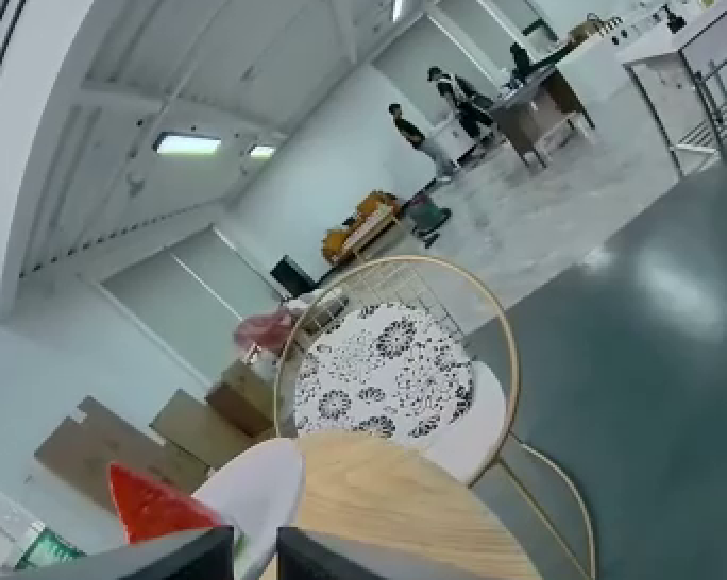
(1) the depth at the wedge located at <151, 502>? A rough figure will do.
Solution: The camera is separated from the wedge located at <151, 502> by 9 centimetres.
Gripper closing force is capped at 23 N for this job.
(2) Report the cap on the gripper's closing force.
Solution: 23 N
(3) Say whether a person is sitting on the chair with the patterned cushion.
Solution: No, nobody is sitting on that chair.
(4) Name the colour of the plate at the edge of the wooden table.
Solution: White
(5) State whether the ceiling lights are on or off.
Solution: The ceiling lights are on.
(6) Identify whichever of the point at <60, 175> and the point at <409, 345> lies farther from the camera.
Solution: Between the point at <60, 175> and the point at <409, 345>, the more distant from the lens is the point at <60, 175>.
